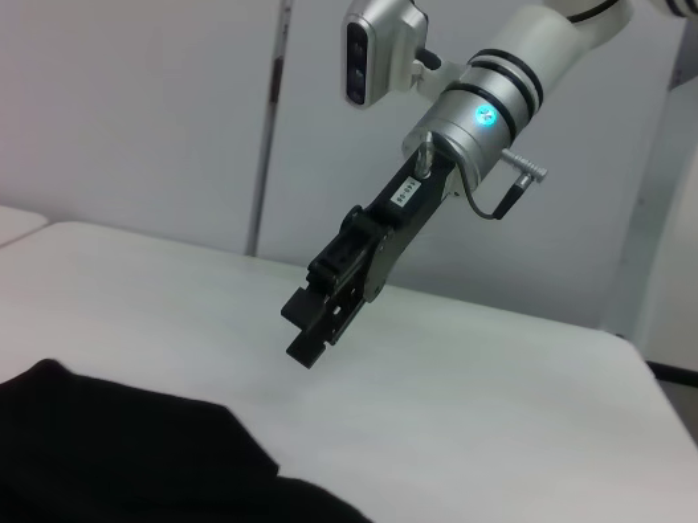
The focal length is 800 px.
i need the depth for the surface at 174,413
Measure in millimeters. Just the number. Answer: 472
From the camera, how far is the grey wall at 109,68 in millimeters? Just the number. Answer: 790
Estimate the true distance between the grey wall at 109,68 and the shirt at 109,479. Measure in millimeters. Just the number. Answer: 507
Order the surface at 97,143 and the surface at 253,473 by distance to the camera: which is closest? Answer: surface at 253,473
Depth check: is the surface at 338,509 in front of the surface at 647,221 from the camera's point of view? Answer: yes
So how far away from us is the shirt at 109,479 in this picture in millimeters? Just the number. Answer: 398
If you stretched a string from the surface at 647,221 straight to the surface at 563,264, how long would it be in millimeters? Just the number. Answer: 1382
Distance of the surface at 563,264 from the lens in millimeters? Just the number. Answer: 818
